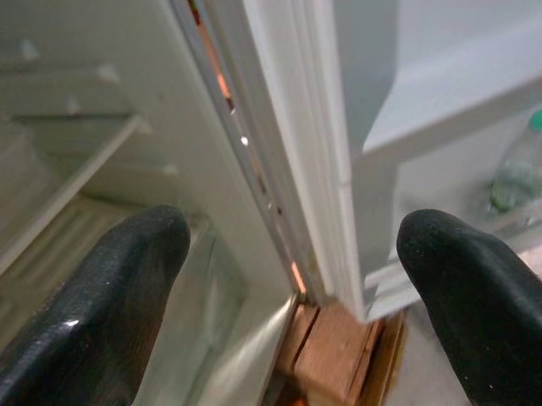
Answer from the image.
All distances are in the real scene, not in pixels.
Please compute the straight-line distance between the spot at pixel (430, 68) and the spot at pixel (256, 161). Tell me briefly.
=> It comes to 18.8 centimetres.
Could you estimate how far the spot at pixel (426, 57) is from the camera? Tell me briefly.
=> Somewhere near 31.6 centimetres.
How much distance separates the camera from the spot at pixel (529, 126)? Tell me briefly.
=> Maybe 38.5 centimetres.
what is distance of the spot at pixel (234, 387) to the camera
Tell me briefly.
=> Maybe 53.9 centimetres.
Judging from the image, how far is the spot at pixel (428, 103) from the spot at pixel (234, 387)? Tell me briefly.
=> My estimate is 48.7 centimetres.
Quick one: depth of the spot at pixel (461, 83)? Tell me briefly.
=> It's roughly 30.8 centimetres from the lens.
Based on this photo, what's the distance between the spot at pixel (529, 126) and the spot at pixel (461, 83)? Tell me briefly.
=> Just about 14.3 centimetres.
